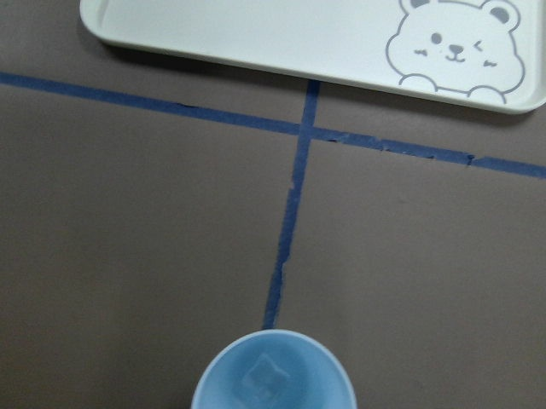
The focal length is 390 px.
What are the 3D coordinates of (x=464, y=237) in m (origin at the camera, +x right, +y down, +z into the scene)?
(0.139, 0.025, 0.287)

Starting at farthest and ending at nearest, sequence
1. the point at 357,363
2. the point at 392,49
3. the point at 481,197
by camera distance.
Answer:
the point at 392,49
the point at 481,197
the point at 357,363

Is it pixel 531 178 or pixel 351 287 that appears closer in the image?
pixel 351 287

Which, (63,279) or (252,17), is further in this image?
(252,17)

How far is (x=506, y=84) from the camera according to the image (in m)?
0.314

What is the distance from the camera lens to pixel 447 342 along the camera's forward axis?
0.886 ft

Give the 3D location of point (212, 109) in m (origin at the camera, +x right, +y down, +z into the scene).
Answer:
(-0.048, -0.073, 0.307)

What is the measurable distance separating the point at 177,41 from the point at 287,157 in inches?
5.19

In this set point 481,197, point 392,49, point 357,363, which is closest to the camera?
point 357,363

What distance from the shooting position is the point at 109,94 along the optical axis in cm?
30.9

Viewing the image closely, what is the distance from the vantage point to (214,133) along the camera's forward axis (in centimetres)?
30.3

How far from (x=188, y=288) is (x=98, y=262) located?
0.220 ft

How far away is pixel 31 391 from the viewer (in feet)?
0.850

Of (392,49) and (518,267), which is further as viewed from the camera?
(392,49)

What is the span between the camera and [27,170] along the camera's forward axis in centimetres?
29.4

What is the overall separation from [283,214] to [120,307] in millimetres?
131

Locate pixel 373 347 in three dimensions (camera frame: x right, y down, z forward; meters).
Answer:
(0.068, 0.098, 0.269)

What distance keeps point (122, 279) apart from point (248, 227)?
0.313 ft

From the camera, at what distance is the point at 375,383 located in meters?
0.264

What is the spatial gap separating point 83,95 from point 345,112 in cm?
20.5

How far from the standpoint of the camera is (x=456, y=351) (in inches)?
10.58

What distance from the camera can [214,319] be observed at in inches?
10.68

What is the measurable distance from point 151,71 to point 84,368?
0.224 m
